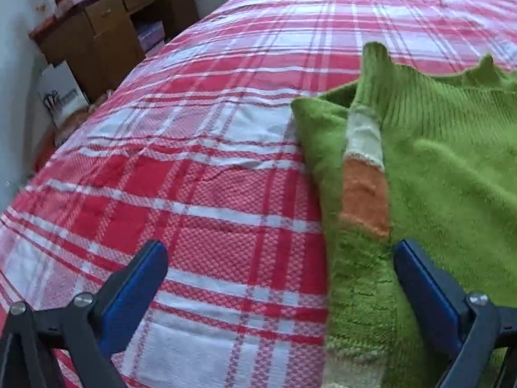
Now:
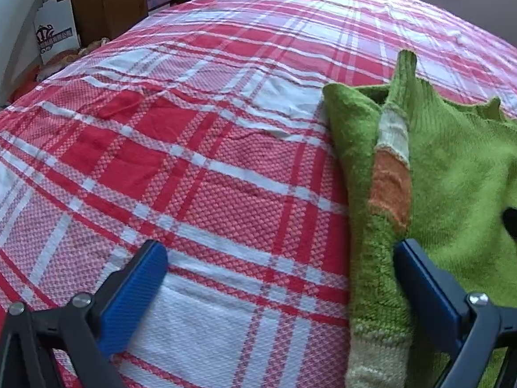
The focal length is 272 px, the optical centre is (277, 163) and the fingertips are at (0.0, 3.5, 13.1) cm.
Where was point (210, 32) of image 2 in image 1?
[184, 73]
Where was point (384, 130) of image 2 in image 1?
[351, 136]
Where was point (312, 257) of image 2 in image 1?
[288, 281]
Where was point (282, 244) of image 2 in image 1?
[256, 274]
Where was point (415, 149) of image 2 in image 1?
[391, 148]
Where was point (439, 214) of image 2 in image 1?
[428, 210]
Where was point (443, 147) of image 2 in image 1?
[427, 135]
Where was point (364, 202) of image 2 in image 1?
[337, 218]
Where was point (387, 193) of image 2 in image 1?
[360, 204]
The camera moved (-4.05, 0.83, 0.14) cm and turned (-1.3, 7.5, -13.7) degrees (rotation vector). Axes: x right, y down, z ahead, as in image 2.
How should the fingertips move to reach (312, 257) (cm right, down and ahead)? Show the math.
Same point in image 1: (288, 281)
Lens distortion: small
Corrected for the turn = (288, 281) rotated by (1.3, -7.5, 13.7) degrees = (225, 270)
Parallax in x = 225 - 312 = -87 px
Pixels from centre = 225 - 277 = -52 px
Depth = (focal length * move right - pixels from centre * move ahead) / parallax = (272 * (-4.05) - (-52) * 0.14) / (-87) = (-1101.6 - (-7.28)) / (-87) = -1094.32 / (-87) = 12.6 cm
Right of the camera ~ 1.7 cm
Down from the camera ~ 4.5 cm
From the fingertips = (right, down, depth) - fingertips = (1.7, 4.5, 12.6) - (0.0, 3.5, 13.1) = (1.7, 1.0, -0.5) cm
Is that point where the fingertips would close? yes
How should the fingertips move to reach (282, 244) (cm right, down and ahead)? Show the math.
Same point in image 1: (256, 274)
Lens distortion: small
Corrected for the turn = (256, 274) rotated by (1.3, -7.5, 13.7) degrees = (195, 257)
Parallax in x = 195 - 282 = -87 px
Pixels from centre = 195 - 277 = -82 px
Depth = (focal length * move right - pixels from centre * move ahead) / parallax = (272 * (-4.05) - (-82) * 0.14) / (-87) = (-1101.6 - (-11.48)) / (-87) = -1090.12 / (-87) = 12.5 cm
Right of the camera = (x - centre x) * depth / focal length = (282 - 277) * 12.5 / 272 = 0.2 cm
Down from the camera = (y - centre y) * depth / focal length = (244 - 163) * 12.5 / 272 = 3.7 cm
From the fingertips = (right, down, depth) - fingertips = (0.2, 3.7, 12.5) - (0.0, 3.5, 13.1) = (0.2, 0.2, -0.6) cm
Is that point where the fingertips would close? yes
